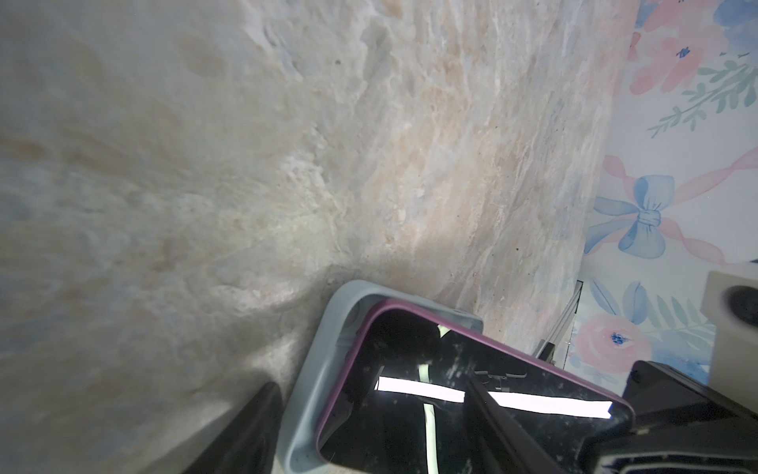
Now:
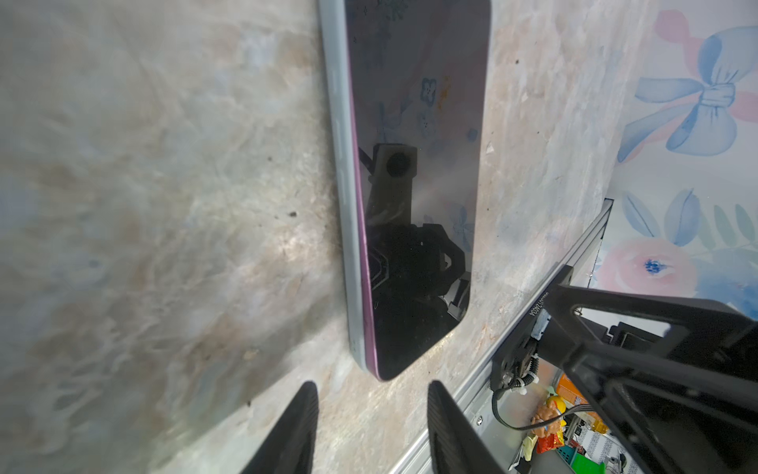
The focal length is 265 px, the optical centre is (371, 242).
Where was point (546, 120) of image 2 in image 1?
[534, 263]
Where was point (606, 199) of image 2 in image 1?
[578, 281]
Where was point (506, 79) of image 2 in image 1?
[512, 259]
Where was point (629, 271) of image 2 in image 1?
[599, 341]
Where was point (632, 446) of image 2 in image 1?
moved
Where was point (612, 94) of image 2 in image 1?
[575, 223]
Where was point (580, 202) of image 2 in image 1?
[557, 295]
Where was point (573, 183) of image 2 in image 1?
[552, 287]
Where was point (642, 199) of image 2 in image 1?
[605, 284]
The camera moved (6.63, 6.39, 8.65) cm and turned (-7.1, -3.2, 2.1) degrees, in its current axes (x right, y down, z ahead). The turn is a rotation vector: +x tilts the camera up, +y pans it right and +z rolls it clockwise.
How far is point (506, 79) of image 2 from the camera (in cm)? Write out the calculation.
Match in image 1: (512, 259)
Lens distortion: small, but non-square pixels can throw off triangulation
Depth by eye ≈ 14.5 cm
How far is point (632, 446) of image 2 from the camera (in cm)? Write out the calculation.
Match in image 1: it moved, so can't triangulate
Depth by eye ≈ 9.8 cm
